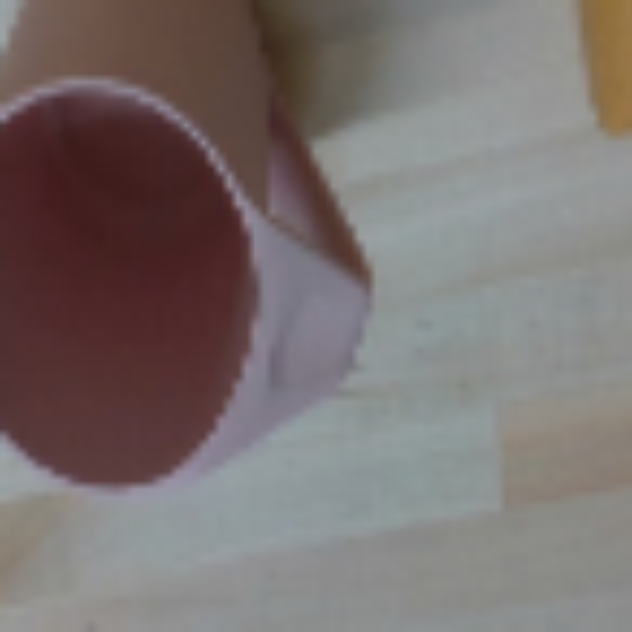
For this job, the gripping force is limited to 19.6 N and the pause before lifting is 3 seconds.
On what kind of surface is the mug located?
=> The mug is on a light-coloured wooden surface.
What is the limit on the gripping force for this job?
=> 19.6 N
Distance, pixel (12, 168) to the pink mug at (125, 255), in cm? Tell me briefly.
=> From pixel (12, 168) to the pink mug at (125, 255) it is 4.5 cm.
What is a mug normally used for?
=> Holding and drinking beverages.
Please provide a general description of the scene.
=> A pinkish mug with a handle occupies the left side of the view, with its dark reddish interior visible through the round opening. Pale wood with visible plank joints fills the background. Part of a yellow-orange object appears in the upper right corner.
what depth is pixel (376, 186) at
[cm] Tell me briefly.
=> Pixel (376, 186) sits 33.6 cm from the camera.
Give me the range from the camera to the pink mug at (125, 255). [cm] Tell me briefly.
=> The distance between the lens and the pink mug at (125, 255) is 31.3 cm.
